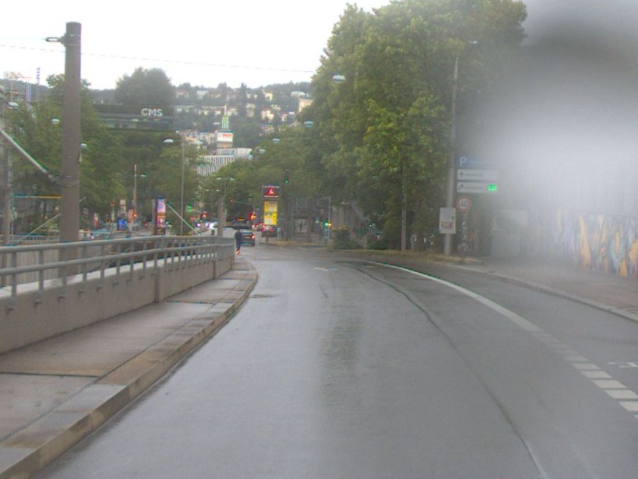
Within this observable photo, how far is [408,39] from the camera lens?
57.7 m

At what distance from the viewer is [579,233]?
49.0 metres

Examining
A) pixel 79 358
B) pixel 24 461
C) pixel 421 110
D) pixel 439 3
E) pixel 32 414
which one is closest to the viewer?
pixel 24 461

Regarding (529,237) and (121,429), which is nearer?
(121,429)

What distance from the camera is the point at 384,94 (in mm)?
59636

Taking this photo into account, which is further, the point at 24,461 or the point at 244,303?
the point at 244,303

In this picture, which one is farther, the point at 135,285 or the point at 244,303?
the point at 244,303

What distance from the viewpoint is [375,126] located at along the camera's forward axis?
2226 inches

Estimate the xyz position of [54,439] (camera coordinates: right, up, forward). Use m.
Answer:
(-1.65, -1.20, 7.97)

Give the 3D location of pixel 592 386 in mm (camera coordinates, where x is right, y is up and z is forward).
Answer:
(2520, -1296, 11107)

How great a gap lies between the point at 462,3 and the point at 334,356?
156 ft

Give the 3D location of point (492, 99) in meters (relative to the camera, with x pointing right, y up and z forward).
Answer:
(8.03, 6.21, 56.28)

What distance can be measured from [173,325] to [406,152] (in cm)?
4044

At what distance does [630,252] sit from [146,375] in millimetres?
27180

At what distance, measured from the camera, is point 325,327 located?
18.0m

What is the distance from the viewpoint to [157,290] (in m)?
20.3

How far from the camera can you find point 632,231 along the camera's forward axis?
36.0 meters

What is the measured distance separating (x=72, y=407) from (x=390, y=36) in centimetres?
5127

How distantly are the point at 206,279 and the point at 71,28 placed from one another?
41.2ft

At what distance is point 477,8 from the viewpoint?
59.2 m

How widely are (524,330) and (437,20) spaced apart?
42.2m

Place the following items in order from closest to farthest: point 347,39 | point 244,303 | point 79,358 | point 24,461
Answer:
point 24,461, point 79,358, point 244,303, point 347,39

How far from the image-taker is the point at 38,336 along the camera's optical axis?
13121 millimetres
